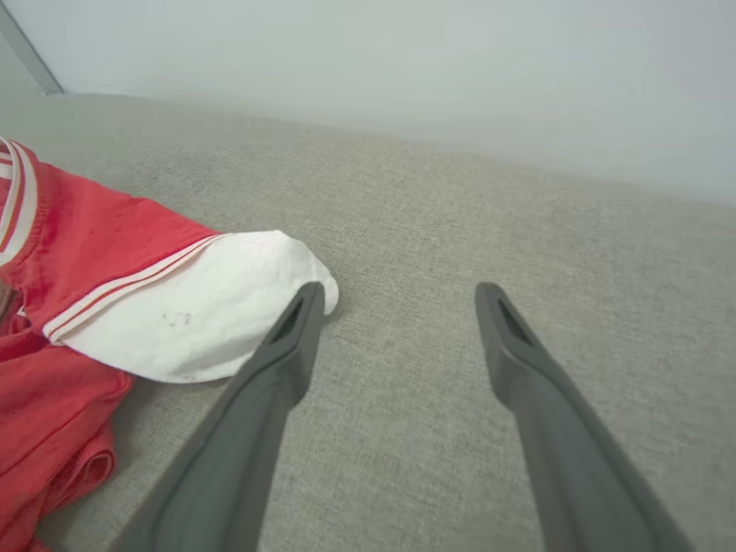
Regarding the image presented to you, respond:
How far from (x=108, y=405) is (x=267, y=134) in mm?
274

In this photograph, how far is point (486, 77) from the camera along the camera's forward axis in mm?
413

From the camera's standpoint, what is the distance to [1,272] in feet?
0.696

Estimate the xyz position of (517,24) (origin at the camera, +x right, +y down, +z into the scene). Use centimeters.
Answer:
(15.2, -25.8, 36.3)

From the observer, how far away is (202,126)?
383mm

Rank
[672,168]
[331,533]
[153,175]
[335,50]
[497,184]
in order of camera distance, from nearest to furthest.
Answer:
[331,533] → [497,184] → [153,175] → [672,168] → [335,50]

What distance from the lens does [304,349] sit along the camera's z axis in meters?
0.086

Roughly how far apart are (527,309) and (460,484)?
0.326 ft

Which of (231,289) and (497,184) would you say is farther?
(497,184)

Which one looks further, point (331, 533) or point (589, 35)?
point (589, 35)

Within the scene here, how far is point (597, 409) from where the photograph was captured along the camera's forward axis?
0.551 ft

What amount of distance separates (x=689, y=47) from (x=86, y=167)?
564mm

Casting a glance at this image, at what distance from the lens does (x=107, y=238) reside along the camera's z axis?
0.769 feet

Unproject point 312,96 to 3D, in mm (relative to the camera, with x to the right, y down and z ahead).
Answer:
(-79, -254, 531)

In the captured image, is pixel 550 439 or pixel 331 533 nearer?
pixel 550 439

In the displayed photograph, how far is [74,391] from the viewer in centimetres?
16.4

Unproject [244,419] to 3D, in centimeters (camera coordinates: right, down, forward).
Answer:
(-2.2, 2.6, 6.9)

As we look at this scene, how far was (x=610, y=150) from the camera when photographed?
414 millimetres

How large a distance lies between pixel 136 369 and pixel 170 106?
0.369m

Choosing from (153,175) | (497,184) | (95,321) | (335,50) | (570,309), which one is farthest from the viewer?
(335,50)

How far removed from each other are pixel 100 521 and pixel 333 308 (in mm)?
137

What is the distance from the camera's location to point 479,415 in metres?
0.172

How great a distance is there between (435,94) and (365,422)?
41.3 cm
